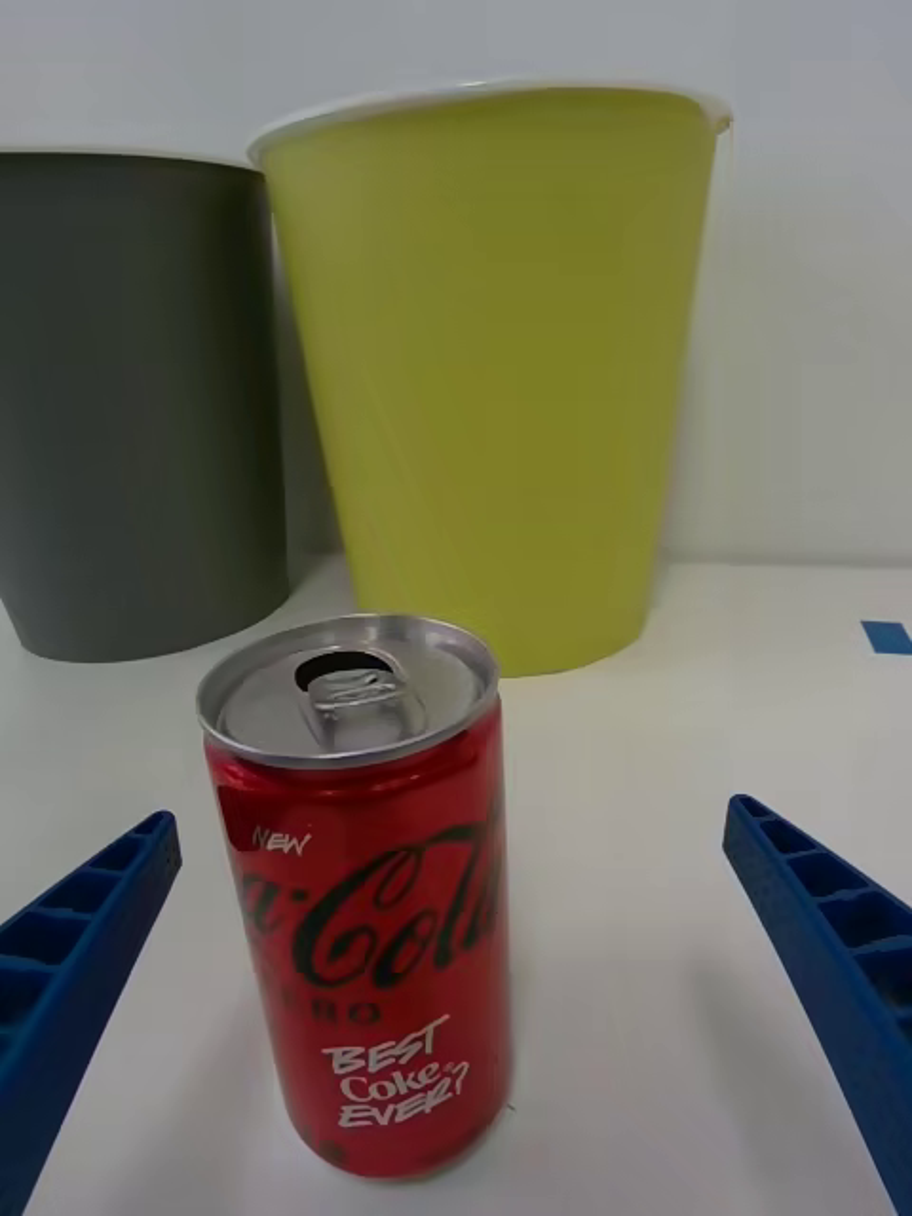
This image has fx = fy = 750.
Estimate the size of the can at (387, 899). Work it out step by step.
Physical size ≈ 11.1 cm
Edges: (333, 618), (439, 1170)
Size in the image = √((439 - 333)² + (1170 - 618)²) = 562 px
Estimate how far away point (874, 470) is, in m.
0.433
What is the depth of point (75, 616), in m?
0.377
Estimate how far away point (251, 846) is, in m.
0.118
